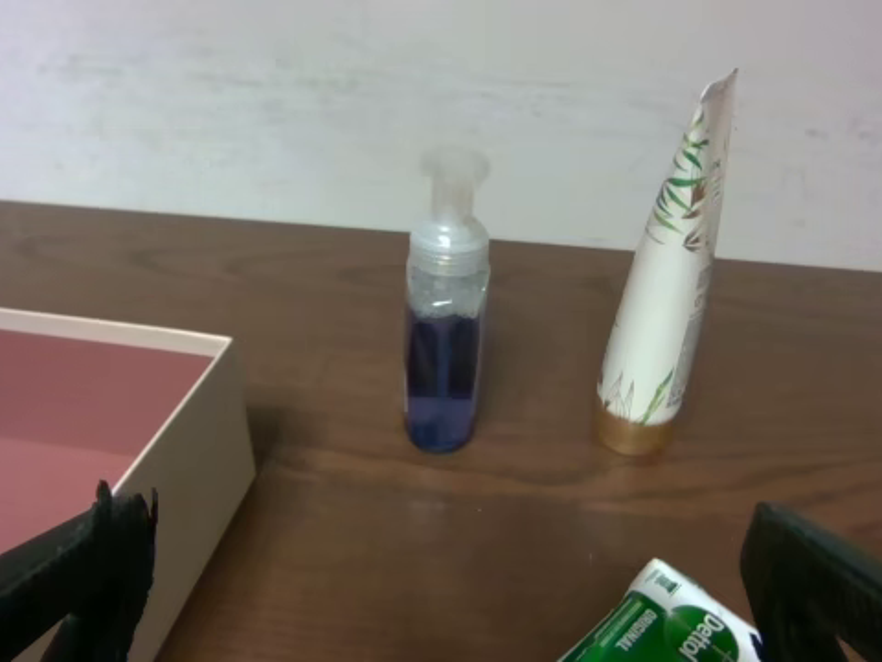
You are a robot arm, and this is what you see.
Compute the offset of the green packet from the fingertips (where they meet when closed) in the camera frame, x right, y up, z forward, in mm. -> (89, -82, 140)
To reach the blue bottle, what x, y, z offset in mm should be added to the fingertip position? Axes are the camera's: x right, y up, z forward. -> (2, 80, 206)
